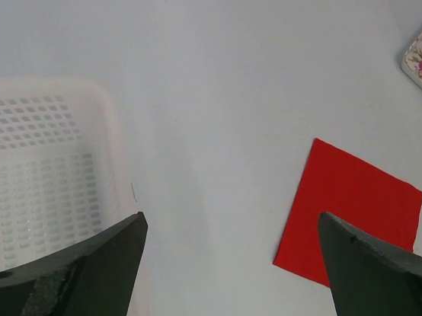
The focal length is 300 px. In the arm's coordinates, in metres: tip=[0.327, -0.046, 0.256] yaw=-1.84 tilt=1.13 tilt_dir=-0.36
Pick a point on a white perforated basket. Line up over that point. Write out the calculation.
White perforated basket: at (48, 168)
Where the gripper would land: (196, 243)
Offset right in the image ≈ -0.181 m
Offset up in the image ≈ 0.088 m
Image right, in the arm's axes = (cos(yaw), sin(yaw)) = (cos(-1.84), sin(-1.84)) = (-0.266, -0.964)
Image up, in the arm's axes = (-sin(yaw), cos(yaw)) = (0.964, -0.266)
Move = offset right × image right + offset up × image up = -0.181 × (-0.266, -0.964) + 0.088 × (0.964, -0.266) = (0.133, 0.151) m
Target = tip + move = (0.327, -0.046) + (0.133, 0.151) = (0.460, 0.105) m
Length of the move = √(0.133² + 0.151²) = 0.201 m
Lined up already (within 0.02 m)? 0.201 ≥ 0.02, so no
